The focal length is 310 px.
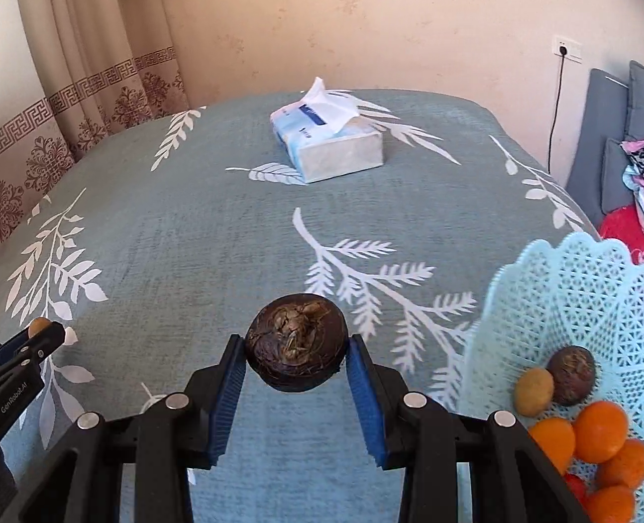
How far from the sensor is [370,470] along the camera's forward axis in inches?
5.14

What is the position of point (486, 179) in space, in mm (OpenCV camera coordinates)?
(183, -90, 294)

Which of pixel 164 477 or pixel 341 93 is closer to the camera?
pixel 164 477

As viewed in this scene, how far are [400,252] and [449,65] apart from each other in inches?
40.39

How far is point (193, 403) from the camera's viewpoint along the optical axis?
0.070 m

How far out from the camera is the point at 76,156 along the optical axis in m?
0.483

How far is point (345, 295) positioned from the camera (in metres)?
0.209

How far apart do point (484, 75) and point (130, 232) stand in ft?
3.981

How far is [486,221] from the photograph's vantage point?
251mm

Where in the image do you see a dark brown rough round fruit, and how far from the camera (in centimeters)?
(295, 342), 10.7 centimeters

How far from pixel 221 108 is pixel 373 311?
426 millimetres

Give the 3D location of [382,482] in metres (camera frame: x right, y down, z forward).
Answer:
(0.034, 0.113, 0.125)

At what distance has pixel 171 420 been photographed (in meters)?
0.062

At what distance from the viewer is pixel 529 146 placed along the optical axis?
1.050 meters

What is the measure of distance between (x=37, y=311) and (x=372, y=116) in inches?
19.37

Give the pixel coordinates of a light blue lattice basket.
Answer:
(595, 299)

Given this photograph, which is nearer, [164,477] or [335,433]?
[164,477]

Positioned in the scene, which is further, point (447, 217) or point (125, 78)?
point (125, 78)

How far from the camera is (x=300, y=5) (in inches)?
29.28
